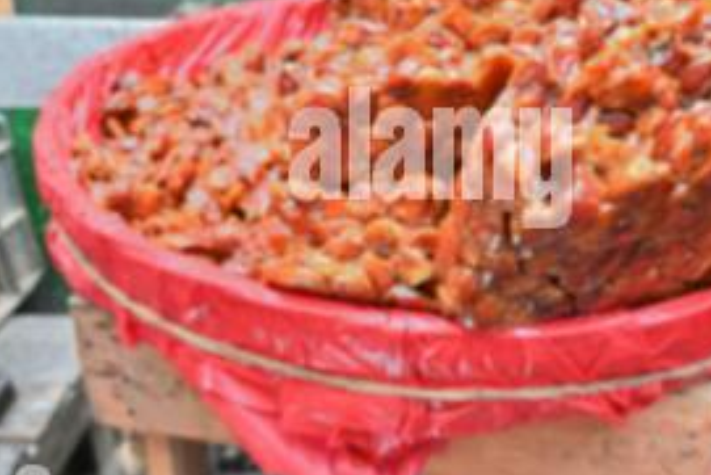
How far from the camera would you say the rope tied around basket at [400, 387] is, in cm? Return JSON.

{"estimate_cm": 67.1}

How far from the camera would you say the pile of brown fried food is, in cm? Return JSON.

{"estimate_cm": 66.1}

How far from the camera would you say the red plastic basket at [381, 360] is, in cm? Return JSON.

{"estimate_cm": 66.2}

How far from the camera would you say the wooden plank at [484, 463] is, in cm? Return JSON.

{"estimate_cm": 75.7}

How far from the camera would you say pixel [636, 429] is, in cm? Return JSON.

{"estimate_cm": 73.2}

